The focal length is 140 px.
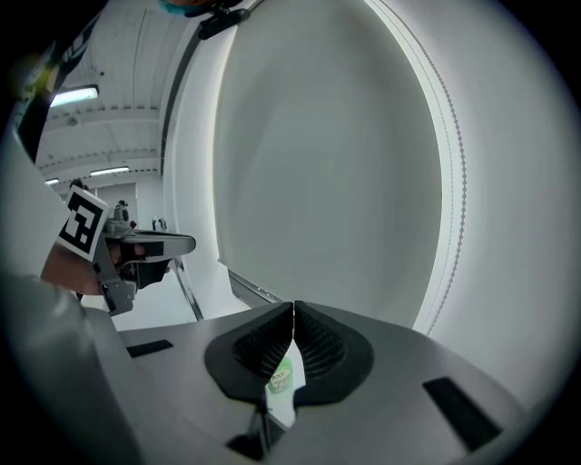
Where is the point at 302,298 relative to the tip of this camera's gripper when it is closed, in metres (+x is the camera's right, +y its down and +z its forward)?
(0.036, 0.107, 0.212)

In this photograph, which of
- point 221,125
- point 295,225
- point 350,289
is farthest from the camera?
point 221,125

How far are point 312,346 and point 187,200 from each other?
71.1cm

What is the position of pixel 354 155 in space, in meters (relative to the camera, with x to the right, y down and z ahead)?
(0.101, -0.124, 0.190)

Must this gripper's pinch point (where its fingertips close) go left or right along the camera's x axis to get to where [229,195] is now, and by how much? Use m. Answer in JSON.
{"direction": "left", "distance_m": 0.225}

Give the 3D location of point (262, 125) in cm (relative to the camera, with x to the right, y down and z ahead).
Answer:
(-7.6, -28.9, 30.7)

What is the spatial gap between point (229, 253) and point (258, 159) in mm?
407

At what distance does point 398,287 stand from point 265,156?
0.39 meters

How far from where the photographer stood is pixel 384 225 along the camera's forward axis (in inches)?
7.17

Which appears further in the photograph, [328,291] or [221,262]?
[221,262]

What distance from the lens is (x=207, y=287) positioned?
25.27 inches

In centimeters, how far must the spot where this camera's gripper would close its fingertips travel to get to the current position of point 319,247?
17.3

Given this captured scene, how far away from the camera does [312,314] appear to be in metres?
0.08

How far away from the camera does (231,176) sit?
0.45m

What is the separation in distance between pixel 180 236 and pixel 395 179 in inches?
12.14

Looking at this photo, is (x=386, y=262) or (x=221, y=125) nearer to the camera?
(x=386, y=262)

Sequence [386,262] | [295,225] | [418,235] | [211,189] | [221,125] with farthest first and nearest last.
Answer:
1. [211,189]
2. [221,125]
3. [295,225]
4. [386,262]
5. [418,235]

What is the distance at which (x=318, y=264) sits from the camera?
0.27 m

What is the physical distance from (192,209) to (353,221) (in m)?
0.67

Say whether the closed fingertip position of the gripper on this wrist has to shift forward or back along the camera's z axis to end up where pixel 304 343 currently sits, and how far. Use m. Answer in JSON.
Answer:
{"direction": "back", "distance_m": 0.021}

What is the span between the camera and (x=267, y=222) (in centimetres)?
35.7

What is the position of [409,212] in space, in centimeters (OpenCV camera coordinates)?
(16.6, -3.0, 15.5)

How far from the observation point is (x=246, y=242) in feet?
1.46

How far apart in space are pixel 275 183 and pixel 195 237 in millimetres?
520

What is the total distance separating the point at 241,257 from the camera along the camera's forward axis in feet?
1.59

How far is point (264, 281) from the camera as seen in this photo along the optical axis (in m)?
0.41

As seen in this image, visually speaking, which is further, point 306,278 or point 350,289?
point 306,278
